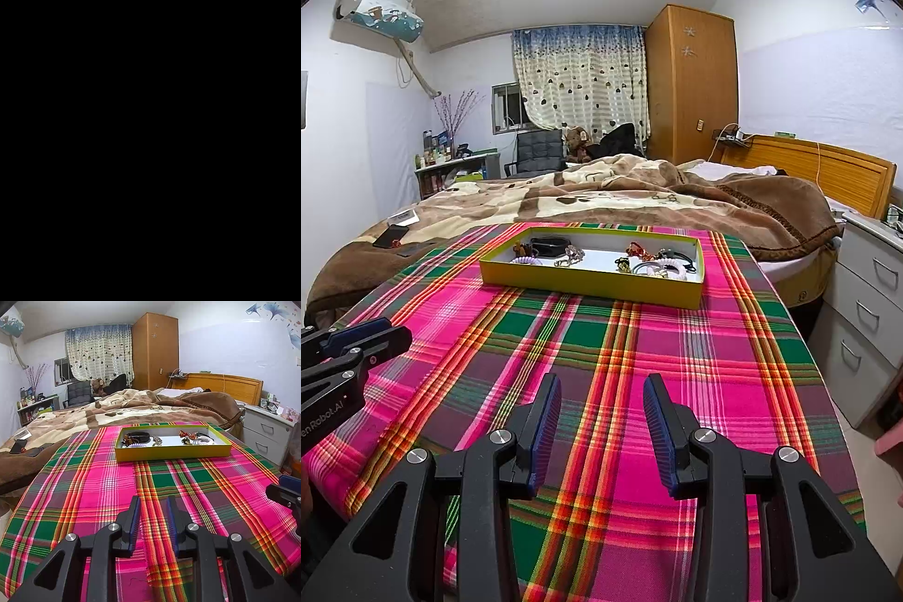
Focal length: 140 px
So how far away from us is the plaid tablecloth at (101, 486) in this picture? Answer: 9.5 inches
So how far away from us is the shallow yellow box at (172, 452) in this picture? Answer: 12.3 inches
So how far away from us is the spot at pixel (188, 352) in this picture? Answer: 69.6 inches
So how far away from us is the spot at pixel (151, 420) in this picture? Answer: 33.2 inches
